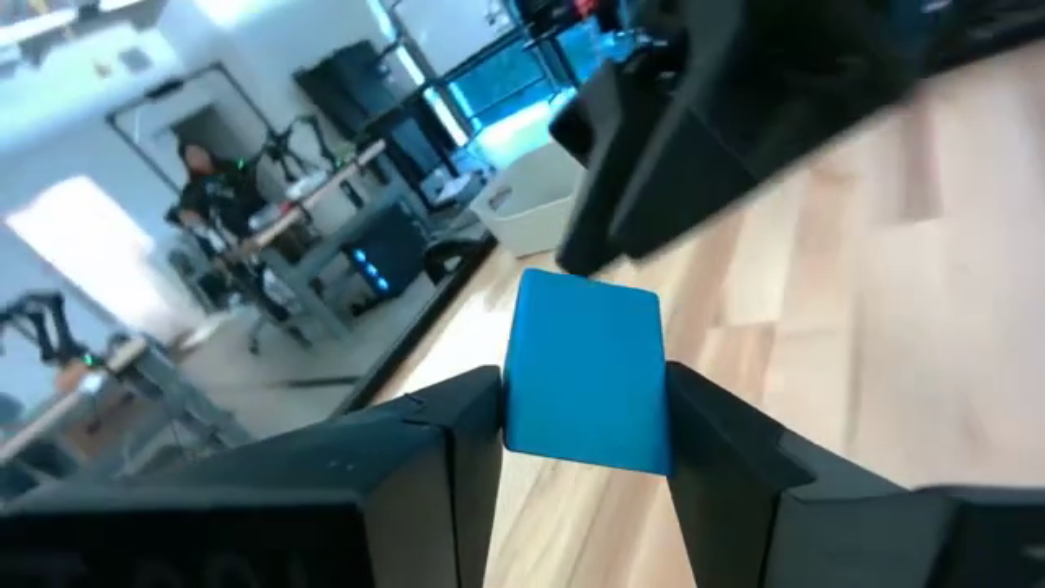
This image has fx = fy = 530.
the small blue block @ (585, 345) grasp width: 0.029m
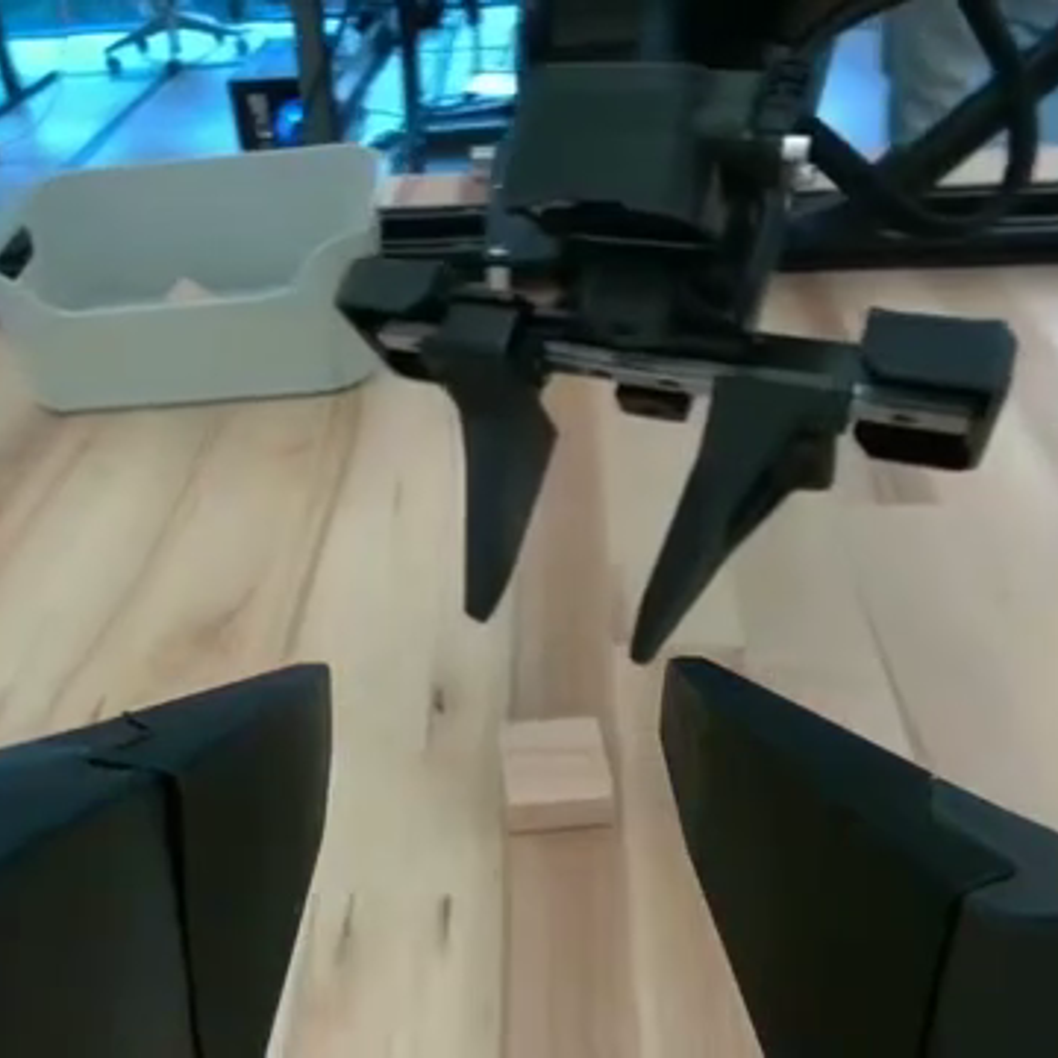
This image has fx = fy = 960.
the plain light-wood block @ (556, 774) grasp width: 0.031m
